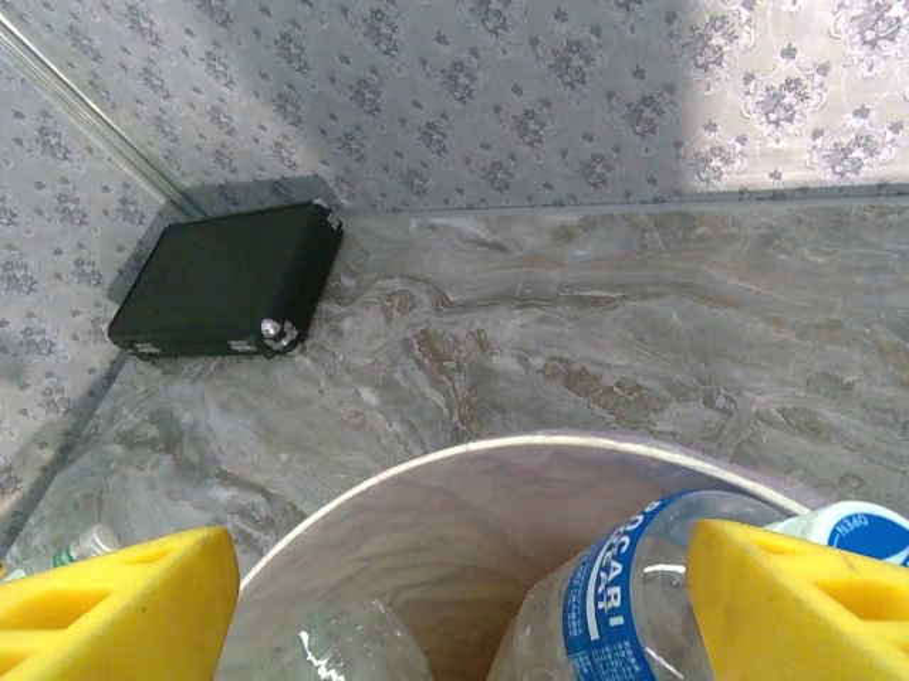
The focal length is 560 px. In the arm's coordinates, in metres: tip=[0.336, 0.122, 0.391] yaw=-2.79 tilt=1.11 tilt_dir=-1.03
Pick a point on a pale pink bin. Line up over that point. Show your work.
Pale pink bin: at (483, 451)
Spot straight below the gripper: (568, 626)
Gap right in the picture ≈ -0.019 m
Gap up in the picture ≈ 0.053 m
Picture right, in the arm's axes = (cos(yaw), sin(yaw)) = (cos(-2.79), sin(-2.79)) = (-0.939, -0.344)
Picture up, in the arm's axes = (-sin(yaw), cos(yaw)) = (0.344, -0.939)
Move = gap right × picture right + gap up × picture up = -0.019 × (-0.939, -0.344) + 0.053 × (0.344, -0.939) = (0.036, -0.043) m
Target = tip + move = (0.336, 0.122) + (0.036, -0.043) = (0.372, 0.079) m
Distance to move = √(0.036² + (-0.043)²) = 0.056 m
Already lined up (within 0.02 m)? 0.056 ≥ 0.02, so no
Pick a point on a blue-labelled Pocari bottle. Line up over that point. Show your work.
Blue-labelled Pocari bottle: at (625, 596)
Spot straight below the gripper: (568, 626)
Gap right in the picture ≈ 0.020 m
Gap up in the picture ≈ 0.001 m
Picture right, in the arm's axes = (cos(yaw), sin(yaw)) = (cos(-2.79), sin(-2.79)) = (-0.939, -0.344)
Picture up, in the arm's axes = (-sin(yaw), cos(yaw)) = (0.344, -0.939)
Move = gap right × picture right + gap up × picture up = 0.020 × (-0.939, -0.344) + 0.001 × (0.344, -0.939) = (-0.018, -0.008) m
Target = tip + move = (0.336, 0.122) + (-0.018, -0.008) = (0.318, 0.114) m
Distance to move = √((-0.018)² + (-0.008)²) = 0.01970 m
Already lined up (within 0.02 m)? 0.01970 < 0.02, so yes
